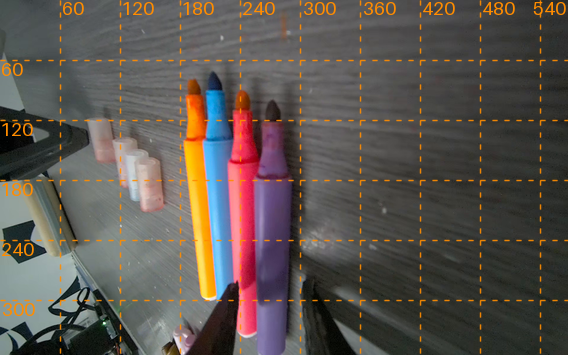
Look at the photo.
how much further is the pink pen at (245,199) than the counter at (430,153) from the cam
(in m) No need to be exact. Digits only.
0.03
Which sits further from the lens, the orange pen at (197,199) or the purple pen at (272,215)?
orange pen
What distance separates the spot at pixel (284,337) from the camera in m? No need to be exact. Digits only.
0.10
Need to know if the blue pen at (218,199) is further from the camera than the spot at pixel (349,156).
Yes
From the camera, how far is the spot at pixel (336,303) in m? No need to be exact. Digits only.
0.09
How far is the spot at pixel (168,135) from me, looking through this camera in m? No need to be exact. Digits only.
0.13
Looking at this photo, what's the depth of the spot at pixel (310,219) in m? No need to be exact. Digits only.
0.08
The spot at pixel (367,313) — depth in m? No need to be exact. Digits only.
0.08
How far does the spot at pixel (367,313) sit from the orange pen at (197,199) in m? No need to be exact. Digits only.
0.09
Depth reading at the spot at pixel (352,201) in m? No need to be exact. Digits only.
0.07
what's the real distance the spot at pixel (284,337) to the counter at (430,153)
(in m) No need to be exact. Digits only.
0.10
